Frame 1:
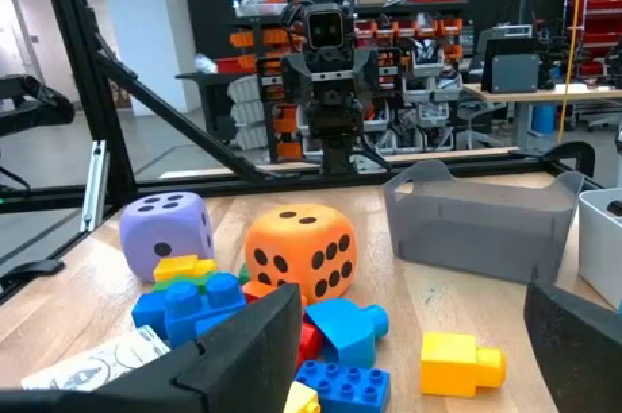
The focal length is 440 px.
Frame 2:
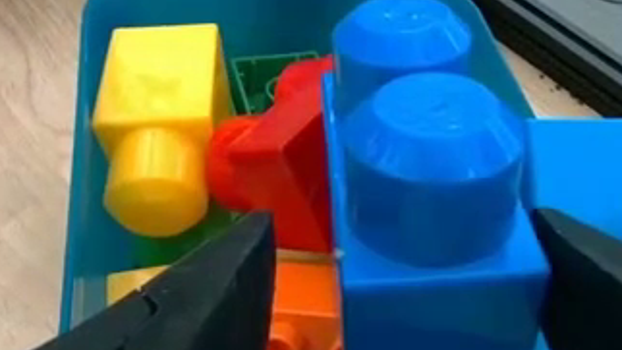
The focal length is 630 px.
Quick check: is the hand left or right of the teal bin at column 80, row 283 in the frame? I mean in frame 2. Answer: Right
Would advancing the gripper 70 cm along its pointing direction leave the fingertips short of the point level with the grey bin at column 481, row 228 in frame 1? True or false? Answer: False
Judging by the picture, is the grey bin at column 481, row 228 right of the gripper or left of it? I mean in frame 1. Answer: Right
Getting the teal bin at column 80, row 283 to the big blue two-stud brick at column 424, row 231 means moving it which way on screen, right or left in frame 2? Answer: Right
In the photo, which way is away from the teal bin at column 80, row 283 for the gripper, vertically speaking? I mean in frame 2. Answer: Up
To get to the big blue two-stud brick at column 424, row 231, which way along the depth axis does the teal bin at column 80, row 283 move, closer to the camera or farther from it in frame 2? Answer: Closer
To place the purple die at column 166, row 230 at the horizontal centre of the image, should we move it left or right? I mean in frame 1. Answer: Right
